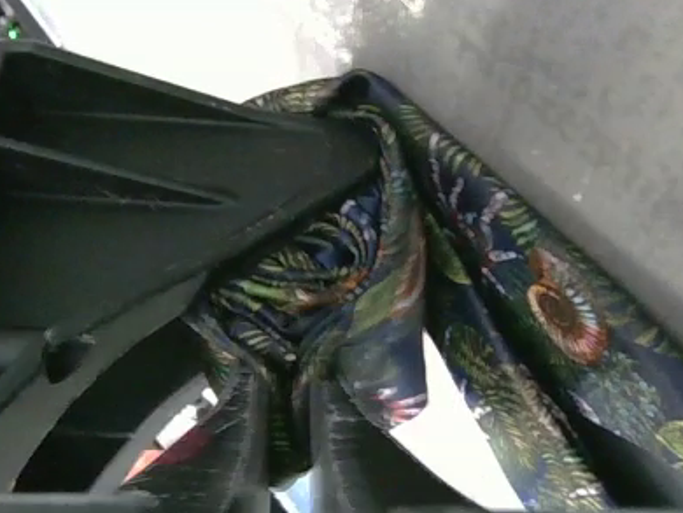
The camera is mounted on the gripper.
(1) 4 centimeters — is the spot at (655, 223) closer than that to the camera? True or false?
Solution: false
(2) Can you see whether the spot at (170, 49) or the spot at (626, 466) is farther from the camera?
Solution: Of the spot at (170, 49) and the spot at (626, 466), the camera is farther from the spot at (170, 49).
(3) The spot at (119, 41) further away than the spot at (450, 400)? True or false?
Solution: true
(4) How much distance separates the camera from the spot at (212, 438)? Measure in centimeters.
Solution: The camera is separated from the spot at (212, 438) by 9.5 centimeters.
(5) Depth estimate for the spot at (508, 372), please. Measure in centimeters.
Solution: The estimated depth of the spot at (508, 372) from the camera is 14.4 centimeters.
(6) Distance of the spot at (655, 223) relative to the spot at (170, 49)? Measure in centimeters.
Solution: As the crow flies, the spot at (170, 49) to the spot at (655, 223) is 20.7 centimeters.
